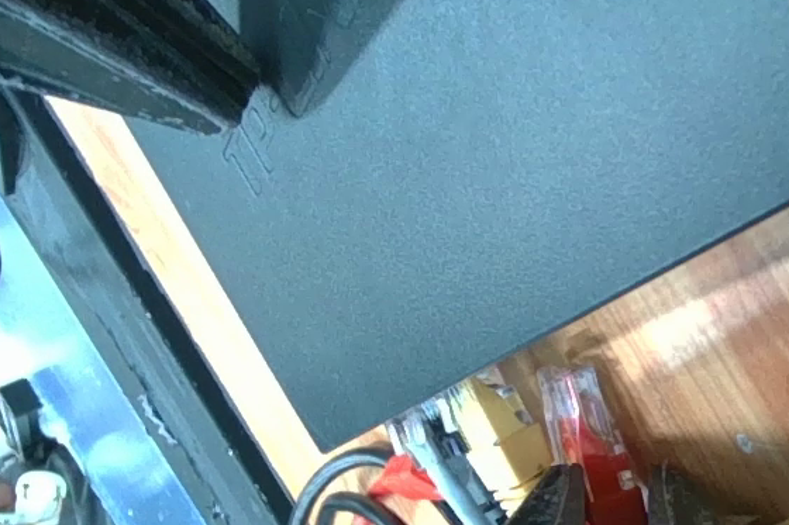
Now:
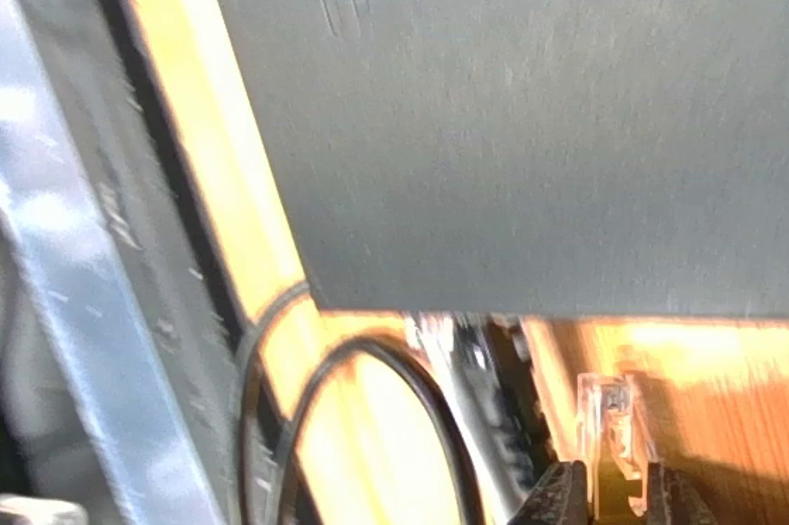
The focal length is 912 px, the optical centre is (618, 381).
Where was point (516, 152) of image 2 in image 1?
[399, 249]
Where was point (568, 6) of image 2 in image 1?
[394, 121]
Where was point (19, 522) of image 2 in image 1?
out of view
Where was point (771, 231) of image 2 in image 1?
[572, 248]
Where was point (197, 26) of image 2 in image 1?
[180, 231]
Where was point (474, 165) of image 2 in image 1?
[375, 270]
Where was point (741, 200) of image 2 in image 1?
[546, 230]
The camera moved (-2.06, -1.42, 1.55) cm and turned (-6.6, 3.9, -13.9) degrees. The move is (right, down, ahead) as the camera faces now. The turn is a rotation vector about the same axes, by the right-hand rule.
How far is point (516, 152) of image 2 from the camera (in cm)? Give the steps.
Same point in image 1: (399, 249)
Lens distortion: small
With the camera's turn undone = (399, 249) rotated by (6.6, -3.9, 13.9) degrees = (379, 78)
Parallax in x = 379 - 516 = -137 px
Pixels from centre = 379 - 618 = -239 px
Depth = (focal length * move right - pixels from centre * move ahead) / parallax = (912 * (-2.06) - (-239) * 1.55) / (-137) = (-1878.72 - (-370.45)) / (-137) = -1508.27 / (-137) = 11.0 cm
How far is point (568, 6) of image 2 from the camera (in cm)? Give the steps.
Same point in image 1: (394, 121)
Lens distortion: small
With the camera's turn undone = (394, 121) rotated by (6.6, -3.9, 13.9) degrees = (403, -60)
Parallax in x = 403 - 568 = -165 px
Pixels from centre = 403 - 618 = -215 px
Depth = (focal length * move right - pixels from centre * move ahead) / parallax = (912 * (-2.06) - (-215) * 1.55) / (-165) = (-1878.72 - (-333.25)) / (-165) = -1545.47 / (-165) = 9.4 cm
